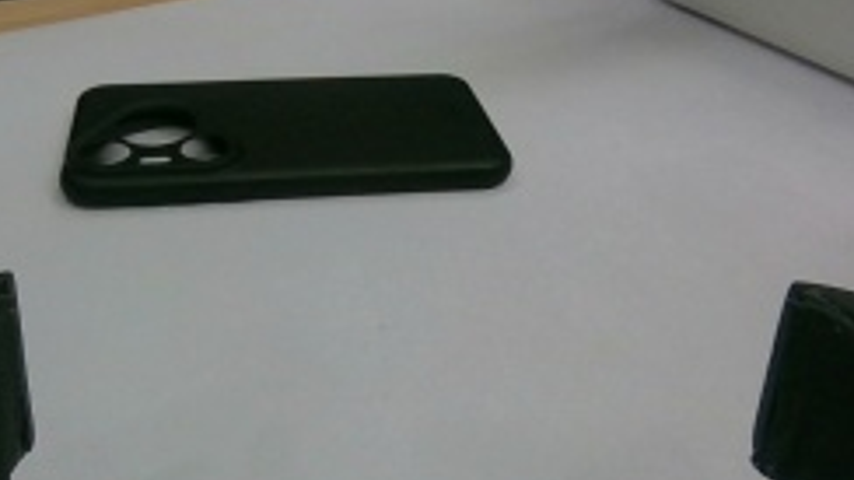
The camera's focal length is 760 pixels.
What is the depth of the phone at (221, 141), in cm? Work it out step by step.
Actual size ≈ 16.3 cm
Edge pixels: (66, 148), (496, 129)
Size in the image = √((496 - 66)² + (148 - 129)²) = 430 px
Depth = focal length × actual size / size in the image = 760 × 16.3 / 430 = 28.8 cm
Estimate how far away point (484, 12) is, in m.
0.416
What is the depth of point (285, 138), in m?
0.288
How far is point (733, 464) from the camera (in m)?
0.194
